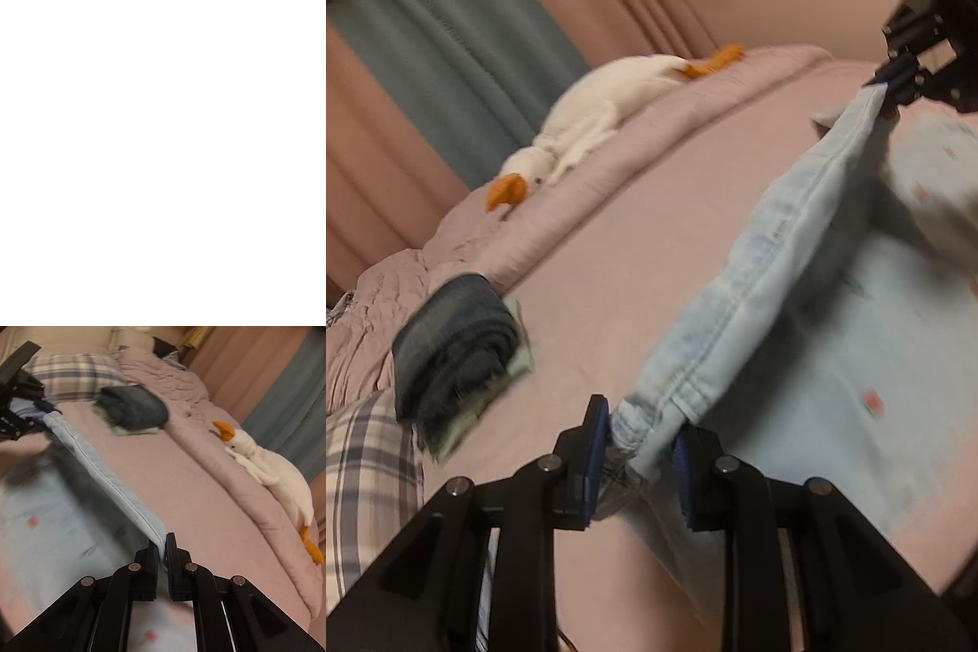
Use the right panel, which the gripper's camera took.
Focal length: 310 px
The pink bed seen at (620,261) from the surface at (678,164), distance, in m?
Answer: 0.248 m.
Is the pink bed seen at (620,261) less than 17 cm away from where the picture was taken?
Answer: Nope.
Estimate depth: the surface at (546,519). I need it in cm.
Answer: 6.0 cm.
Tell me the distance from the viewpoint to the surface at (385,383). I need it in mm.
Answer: 437 mm.
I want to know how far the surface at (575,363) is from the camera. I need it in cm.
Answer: 32.7 cm.
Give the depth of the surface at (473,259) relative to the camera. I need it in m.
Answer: 0.512 m.
